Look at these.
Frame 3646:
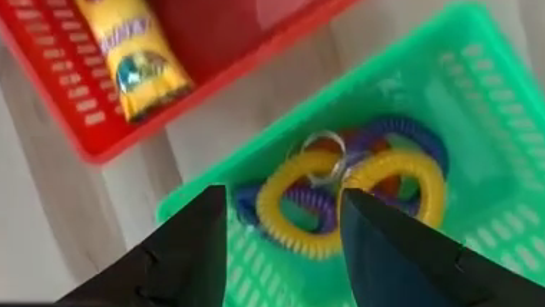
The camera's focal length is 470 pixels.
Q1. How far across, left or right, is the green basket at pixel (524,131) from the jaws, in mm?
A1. Should be 103 mm right.

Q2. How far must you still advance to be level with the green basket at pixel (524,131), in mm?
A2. That'd be 77 mm.

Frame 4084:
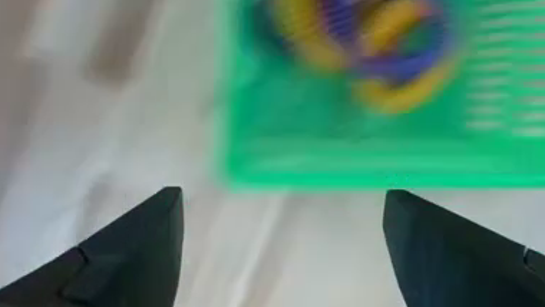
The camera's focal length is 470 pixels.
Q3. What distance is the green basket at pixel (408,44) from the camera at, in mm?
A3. Its depth is about 195 mm.

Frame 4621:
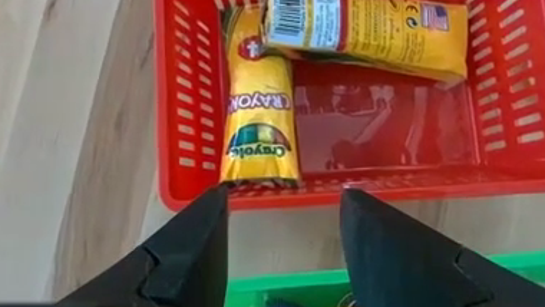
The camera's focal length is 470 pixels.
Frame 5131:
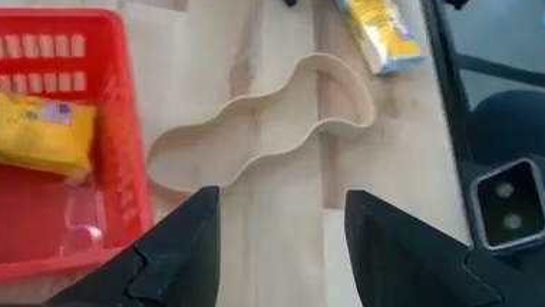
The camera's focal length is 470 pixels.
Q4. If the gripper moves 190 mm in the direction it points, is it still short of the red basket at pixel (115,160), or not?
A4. no

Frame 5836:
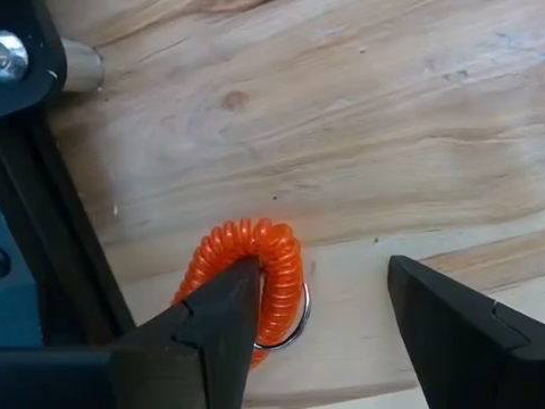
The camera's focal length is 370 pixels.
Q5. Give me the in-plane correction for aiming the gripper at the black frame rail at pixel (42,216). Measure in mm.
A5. Move 73 mm left and 22 mm up to align with the black frame rail at pixel (42,216).

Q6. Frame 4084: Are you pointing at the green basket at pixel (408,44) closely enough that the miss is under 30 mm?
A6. no

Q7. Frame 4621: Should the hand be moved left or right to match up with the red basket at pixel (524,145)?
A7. Hmm, right.

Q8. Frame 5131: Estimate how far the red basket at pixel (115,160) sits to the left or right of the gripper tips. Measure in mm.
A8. 65 mm left, more or less.

